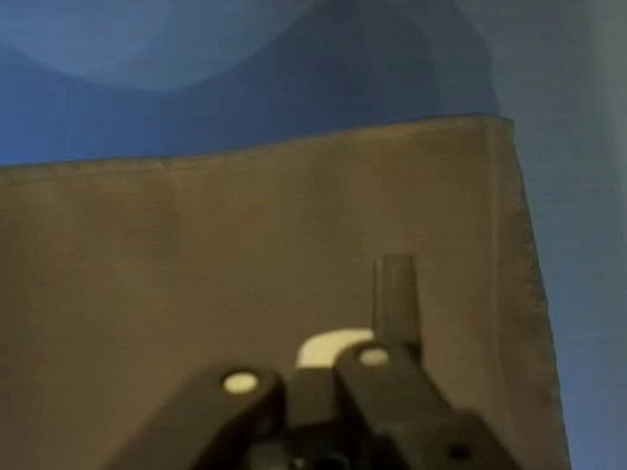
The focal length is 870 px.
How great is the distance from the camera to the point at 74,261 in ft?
1.52

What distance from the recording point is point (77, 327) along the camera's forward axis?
457 millimetres

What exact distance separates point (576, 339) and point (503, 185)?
7.71 inches

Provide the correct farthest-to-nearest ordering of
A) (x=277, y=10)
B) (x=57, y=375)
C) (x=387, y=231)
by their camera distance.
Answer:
1. (x=277, y=10)
2. (x=387, y=231)
3. (x=57, y=375)

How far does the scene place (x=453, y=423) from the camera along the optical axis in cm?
10.0

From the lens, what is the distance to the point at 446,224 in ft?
1.70

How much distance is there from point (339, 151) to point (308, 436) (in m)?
0.42

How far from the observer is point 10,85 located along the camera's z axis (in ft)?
1.73

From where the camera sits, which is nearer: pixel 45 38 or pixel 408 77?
pixel 45 38

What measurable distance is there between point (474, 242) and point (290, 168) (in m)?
0.12

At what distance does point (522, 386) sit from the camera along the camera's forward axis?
21.53 inches

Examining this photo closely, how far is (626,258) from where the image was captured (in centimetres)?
67.7

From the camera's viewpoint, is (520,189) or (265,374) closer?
(265,374)

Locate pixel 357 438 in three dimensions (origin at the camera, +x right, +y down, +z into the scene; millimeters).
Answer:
(5, 23, 99)

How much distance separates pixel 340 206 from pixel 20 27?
219 mm

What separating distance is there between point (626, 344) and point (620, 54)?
23.1cm

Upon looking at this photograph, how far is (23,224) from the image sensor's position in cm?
45.5

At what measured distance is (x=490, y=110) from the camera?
2.099ft

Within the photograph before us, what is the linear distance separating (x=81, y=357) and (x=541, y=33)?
41.4 cm

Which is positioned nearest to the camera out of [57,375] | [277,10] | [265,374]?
[265,374]

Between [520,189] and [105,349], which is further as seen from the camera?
[520,189]

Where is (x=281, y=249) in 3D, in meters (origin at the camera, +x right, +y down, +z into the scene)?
(-0.018, 0.008, 0.500)

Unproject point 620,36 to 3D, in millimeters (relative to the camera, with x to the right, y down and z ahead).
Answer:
(245, -159, 676)
